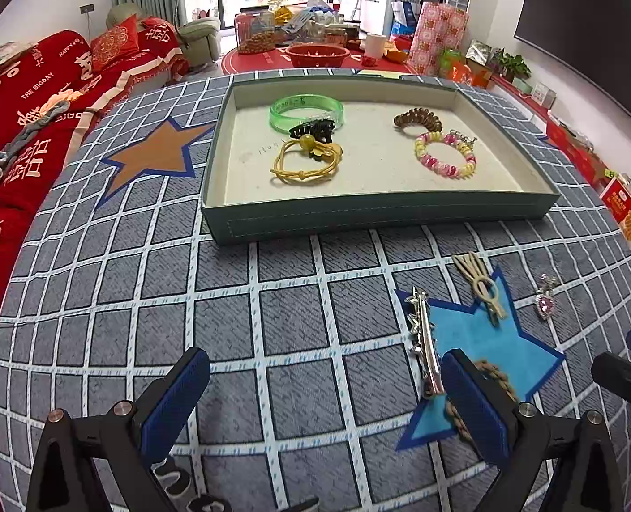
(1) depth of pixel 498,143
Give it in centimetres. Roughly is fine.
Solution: 25
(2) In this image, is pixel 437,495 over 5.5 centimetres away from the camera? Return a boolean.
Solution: true
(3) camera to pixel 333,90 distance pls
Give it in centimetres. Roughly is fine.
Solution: 28
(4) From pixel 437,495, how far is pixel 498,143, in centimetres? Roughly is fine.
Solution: 33
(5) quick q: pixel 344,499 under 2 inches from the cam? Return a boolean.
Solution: false
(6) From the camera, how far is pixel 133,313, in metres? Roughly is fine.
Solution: 0.14
